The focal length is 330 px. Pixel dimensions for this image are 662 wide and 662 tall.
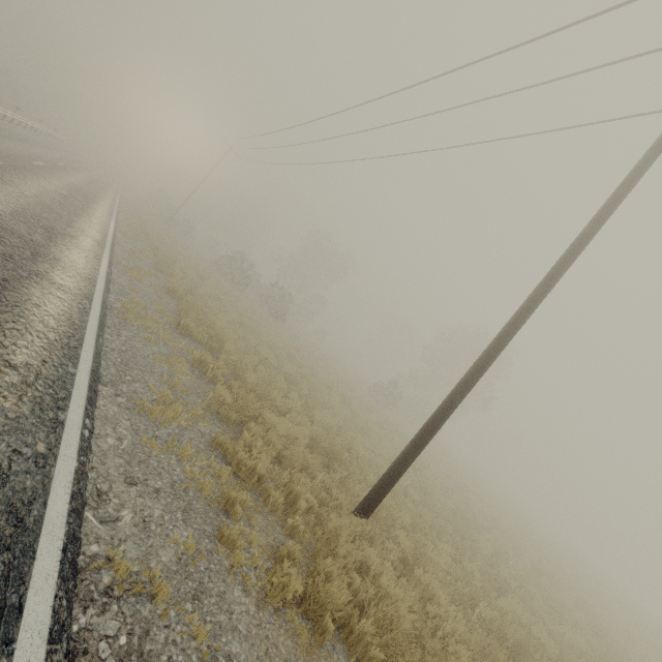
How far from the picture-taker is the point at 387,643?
4125 mm

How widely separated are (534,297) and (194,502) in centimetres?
640

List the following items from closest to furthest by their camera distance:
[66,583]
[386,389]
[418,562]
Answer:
[66,583], [418,562], [386,389]

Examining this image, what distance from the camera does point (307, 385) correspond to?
45.0 feet

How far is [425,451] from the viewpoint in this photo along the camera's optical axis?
23203mm

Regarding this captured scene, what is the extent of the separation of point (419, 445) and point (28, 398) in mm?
5600

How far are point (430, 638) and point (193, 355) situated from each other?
271 inches

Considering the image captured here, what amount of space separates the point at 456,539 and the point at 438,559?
2.67 metres

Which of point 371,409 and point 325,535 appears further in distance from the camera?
point 371,409

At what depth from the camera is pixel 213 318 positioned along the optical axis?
11.9 m

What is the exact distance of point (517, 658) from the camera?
6.15 meters

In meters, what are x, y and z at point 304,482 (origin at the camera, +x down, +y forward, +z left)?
(2.78, 6.07, 0.48)

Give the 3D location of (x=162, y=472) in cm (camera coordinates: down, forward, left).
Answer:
(180, 423, 215)

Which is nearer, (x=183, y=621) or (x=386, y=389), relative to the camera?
(x=183, y=621)

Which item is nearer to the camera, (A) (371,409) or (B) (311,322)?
(A) (371,409)

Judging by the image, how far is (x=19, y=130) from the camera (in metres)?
22.4

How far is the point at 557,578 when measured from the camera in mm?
14938

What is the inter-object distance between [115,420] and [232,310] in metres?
15.5

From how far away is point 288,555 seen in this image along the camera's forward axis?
14.1ft

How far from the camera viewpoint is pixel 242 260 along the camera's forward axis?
1293 inches

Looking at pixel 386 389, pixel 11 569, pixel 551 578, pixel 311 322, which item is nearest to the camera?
pixel 11 569
